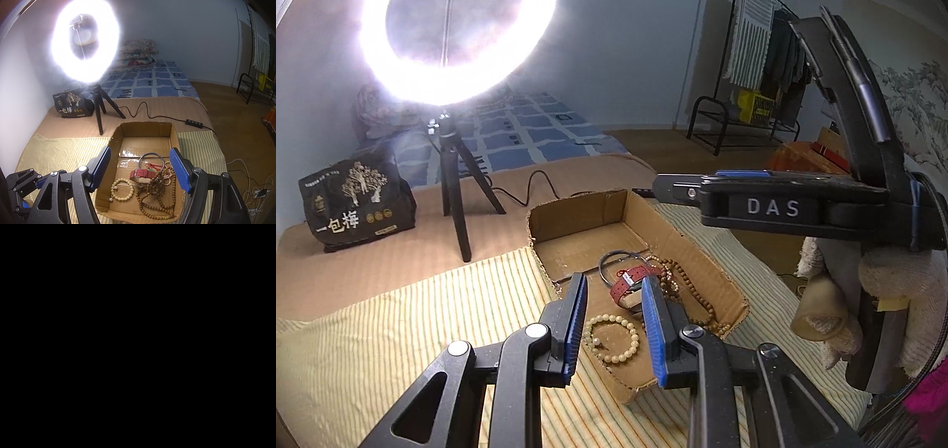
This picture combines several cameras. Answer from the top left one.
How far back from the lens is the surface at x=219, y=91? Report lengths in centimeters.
117.4 centimeters
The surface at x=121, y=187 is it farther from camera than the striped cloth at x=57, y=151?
No
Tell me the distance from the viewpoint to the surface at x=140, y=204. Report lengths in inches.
7.3 inches
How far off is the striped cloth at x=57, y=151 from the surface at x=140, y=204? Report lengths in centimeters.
37.8 centimeters
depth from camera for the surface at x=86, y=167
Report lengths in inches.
2.9 inches
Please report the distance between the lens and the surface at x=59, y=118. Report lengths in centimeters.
50.9 centimeters
